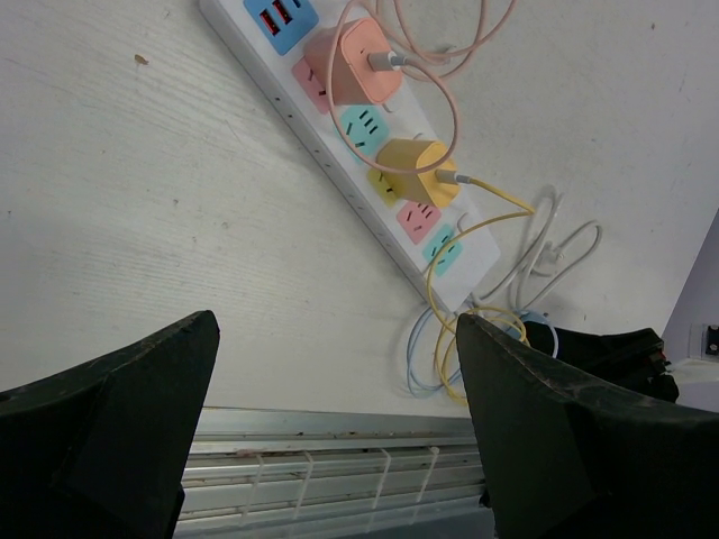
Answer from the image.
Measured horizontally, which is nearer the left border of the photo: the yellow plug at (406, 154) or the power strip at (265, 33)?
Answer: the power strip
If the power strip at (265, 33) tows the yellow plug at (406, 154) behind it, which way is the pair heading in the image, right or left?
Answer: left
